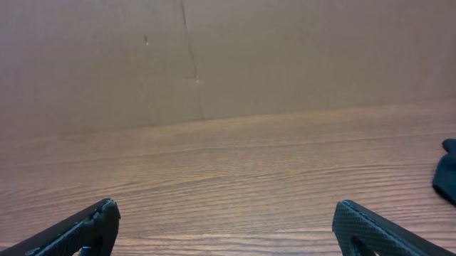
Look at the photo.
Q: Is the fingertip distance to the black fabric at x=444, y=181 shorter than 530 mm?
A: Yes
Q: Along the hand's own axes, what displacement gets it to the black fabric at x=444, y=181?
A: Right: 305 mm / down: 132 mm / forward: 191 mm
